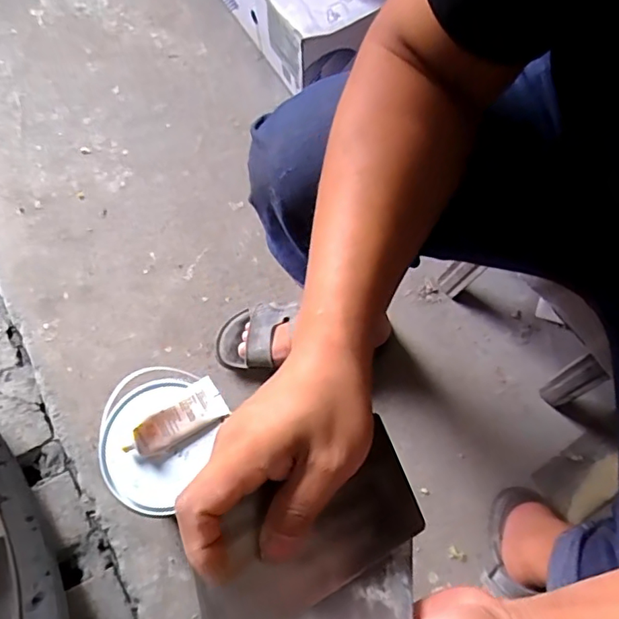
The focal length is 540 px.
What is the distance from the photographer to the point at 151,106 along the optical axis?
1.01 metres

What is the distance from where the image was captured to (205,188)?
37.50 inches

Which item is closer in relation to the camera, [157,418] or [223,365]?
[157,418]

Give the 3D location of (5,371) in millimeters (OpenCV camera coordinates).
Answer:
(-485, 99, 855)

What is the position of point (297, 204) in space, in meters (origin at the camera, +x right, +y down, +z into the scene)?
(-0.010, -0.080, 0.412)

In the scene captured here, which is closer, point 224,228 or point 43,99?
point 224,228

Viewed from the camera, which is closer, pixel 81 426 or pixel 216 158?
pixel 81 426

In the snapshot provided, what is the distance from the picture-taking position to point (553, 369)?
83.5cm

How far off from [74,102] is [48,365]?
51.4 centimetres

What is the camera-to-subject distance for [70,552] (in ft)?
2.59

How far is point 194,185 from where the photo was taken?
95.4cm

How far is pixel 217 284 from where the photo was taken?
2.879 feet

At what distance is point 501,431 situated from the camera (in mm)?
803

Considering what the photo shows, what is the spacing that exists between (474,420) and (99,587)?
59.8cm

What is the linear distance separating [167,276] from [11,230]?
0.959 feet

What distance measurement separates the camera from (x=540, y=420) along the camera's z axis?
80.8 cm

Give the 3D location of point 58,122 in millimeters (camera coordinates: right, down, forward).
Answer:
(-466, -346, 995)

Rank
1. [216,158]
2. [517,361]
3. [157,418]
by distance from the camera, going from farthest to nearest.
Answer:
1. [216,158]
2. [517,361]
3. [157,418]

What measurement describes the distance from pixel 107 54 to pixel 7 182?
33.2 cm

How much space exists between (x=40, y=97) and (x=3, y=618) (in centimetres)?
86.9

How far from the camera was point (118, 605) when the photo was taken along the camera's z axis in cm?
76.6

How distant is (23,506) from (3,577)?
129mm

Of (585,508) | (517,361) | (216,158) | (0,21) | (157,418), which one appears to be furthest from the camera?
(0,21)
